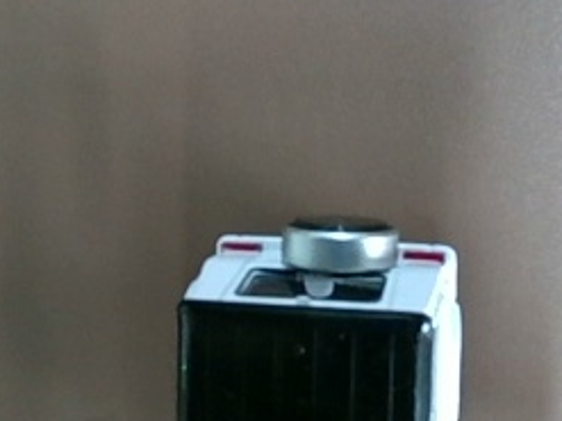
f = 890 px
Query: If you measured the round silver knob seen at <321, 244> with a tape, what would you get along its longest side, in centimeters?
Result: approximately 2.0 centimeters
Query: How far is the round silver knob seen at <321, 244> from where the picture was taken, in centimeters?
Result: approximately 15.1 centimeters
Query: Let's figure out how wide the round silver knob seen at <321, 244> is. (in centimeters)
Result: approximately 1.0 centimeters
